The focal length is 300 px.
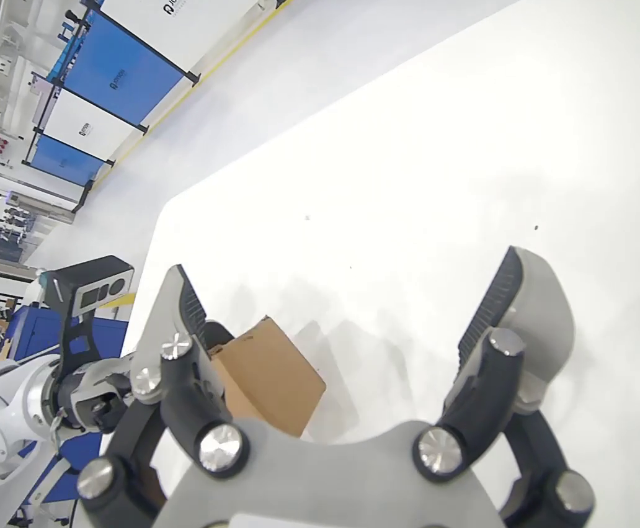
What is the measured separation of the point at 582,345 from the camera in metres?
0.186

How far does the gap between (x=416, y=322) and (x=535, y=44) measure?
287 millimetres

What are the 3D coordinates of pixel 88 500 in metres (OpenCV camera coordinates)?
(-0.048, 0.049, 0.059)

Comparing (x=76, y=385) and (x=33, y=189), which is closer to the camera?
(x=76, y=385)

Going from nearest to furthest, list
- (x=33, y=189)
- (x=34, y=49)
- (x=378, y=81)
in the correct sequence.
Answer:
(x=378, y=81), (x=34, y=49), (x=33, y=189)

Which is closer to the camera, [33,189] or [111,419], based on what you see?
[111,419]

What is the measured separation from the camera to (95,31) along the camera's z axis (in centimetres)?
284.7

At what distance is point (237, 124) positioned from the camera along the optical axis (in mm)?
2354

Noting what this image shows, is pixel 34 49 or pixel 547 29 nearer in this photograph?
pixel 547 29

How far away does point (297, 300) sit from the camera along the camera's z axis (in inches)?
14.09

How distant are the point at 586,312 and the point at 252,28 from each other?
3718 millimetres

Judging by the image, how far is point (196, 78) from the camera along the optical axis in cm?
341.6

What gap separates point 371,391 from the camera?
269 millimetres

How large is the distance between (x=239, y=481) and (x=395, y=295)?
24.3cm

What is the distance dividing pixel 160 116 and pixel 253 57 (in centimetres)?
208.7

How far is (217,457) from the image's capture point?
56 mm

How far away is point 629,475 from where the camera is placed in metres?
0.154

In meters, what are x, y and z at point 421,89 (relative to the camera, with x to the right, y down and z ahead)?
(0.122, -0.204, 0.332)

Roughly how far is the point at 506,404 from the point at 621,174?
23.7 cm

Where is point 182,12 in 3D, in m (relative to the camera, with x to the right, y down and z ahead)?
(-1.349, -2.478, 2.718)

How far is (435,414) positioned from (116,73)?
4.627 metres

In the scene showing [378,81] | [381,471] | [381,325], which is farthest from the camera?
[378,81]

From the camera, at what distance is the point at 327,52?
184.1 centimetres
